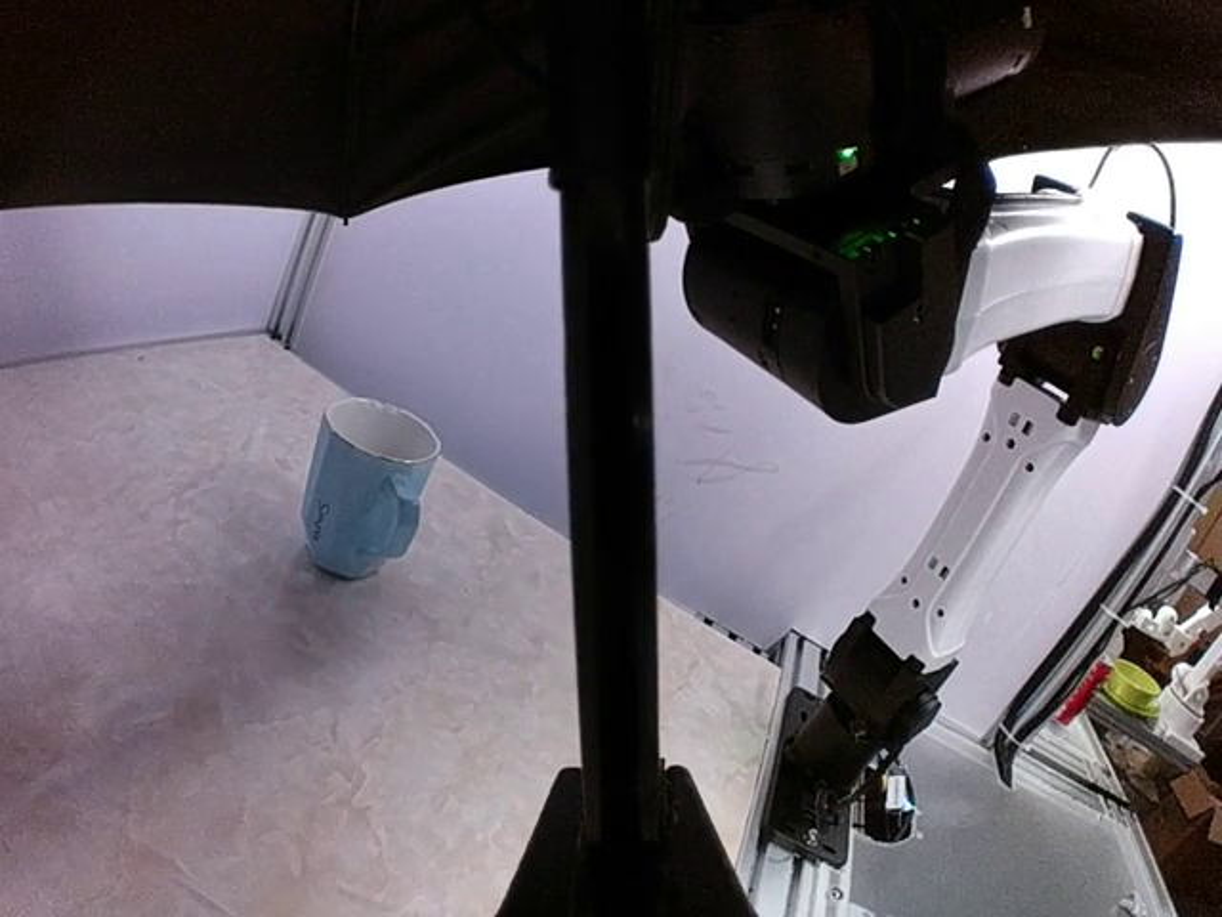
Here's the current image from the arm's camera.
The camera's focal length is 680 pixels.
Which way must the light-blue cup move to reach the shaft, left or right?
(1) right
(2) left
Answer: 1
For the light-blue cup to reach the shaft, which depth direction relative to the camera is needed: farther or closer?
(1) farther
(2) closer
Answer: 2
